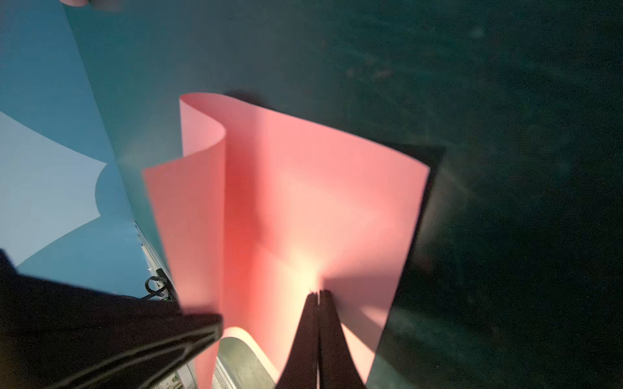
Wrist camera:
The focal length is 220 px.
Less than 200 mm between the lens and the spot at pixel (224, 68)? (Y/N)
Y
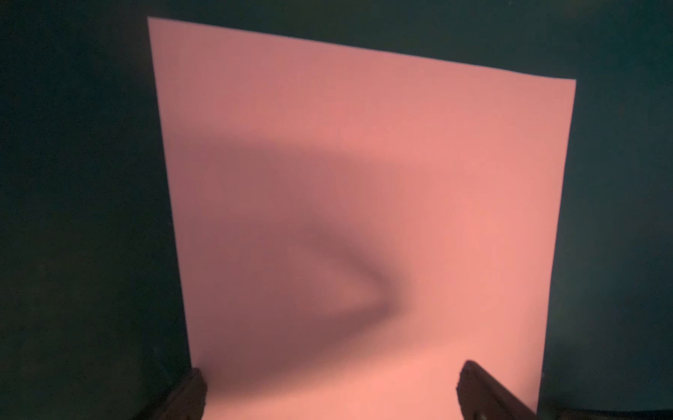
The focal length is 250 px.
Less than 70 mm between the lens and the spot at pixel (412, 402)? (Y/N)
N
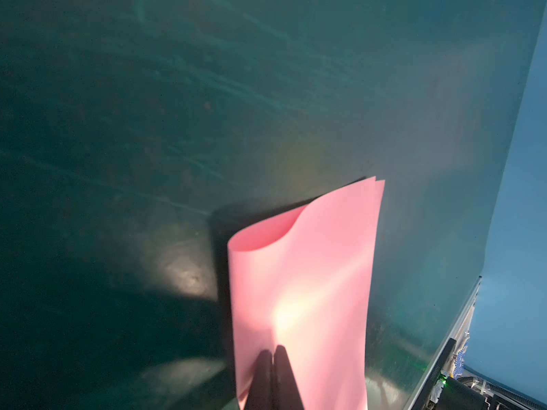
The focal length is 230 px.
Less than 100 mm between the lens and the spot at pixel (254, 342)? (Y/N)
Y
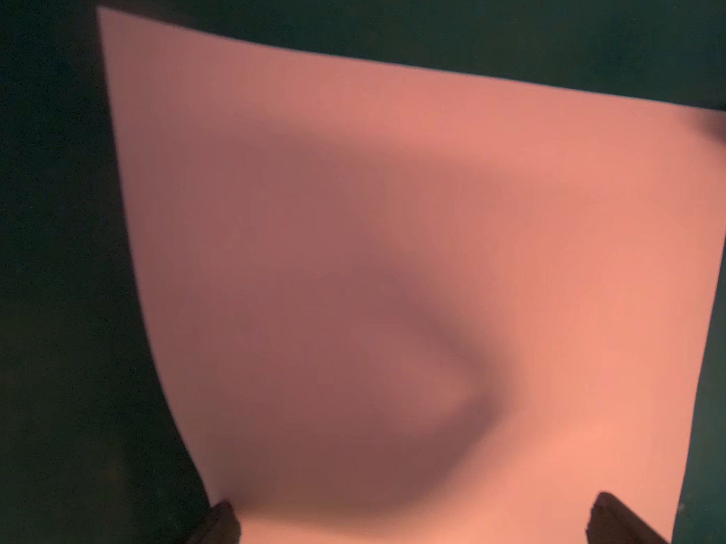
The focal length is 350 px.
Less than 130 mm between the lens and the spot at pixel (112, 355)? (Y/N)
Y
